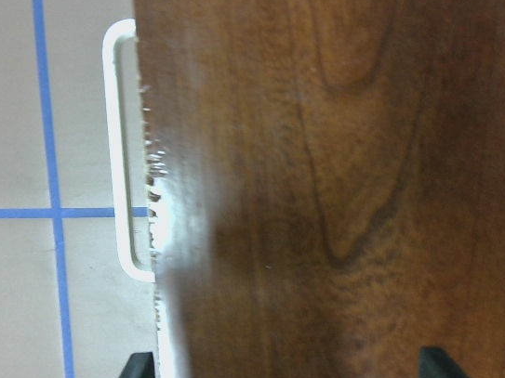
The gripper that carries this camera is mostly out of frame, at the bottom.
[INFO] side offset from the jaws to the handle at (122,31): Left: 9.3cm
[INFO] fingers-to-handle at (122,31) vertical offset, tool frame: Up: 15.3cm
